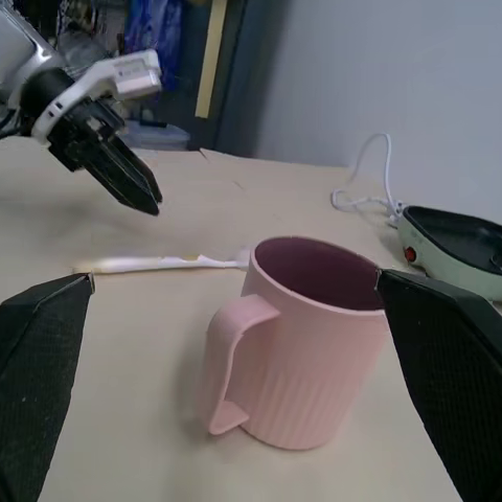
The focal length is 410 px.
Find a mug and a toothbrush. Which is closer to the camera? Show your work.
Mug: at (293, 347), depth ≈ 19.4 cm
Toothbrush: at (123, 264), depth ≈ 34.0 cm
Depths: 19.4 < 34.0
Closer: mug
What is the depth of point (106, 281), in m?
0.333
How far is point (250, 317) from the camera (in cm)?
18.7
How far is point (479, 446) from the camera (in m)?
0.064
